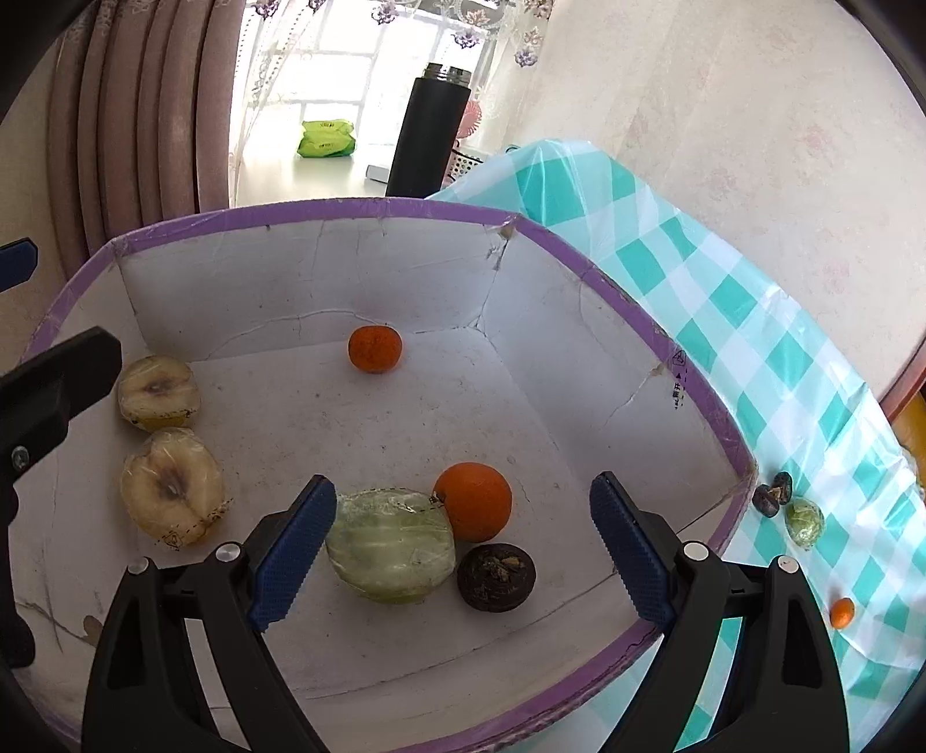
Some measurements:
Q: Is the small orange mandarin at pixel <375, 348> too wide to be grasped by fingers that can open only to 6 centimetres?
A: No.
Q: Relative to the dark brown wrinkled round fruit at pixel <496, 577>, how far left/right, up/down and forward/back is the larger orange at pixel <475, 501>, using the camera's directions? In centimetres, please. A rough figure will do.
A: Left: 1 centimetre, up: 4 centimetres, forward: 1 centimetre.
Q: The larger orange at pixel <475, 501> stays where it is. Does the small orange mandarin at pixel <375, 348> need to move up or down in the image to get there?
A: Down.
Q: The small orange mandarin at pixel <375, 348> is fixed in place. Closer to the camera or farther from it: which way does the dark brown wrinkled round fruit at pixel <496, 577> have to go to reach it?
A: Farther.
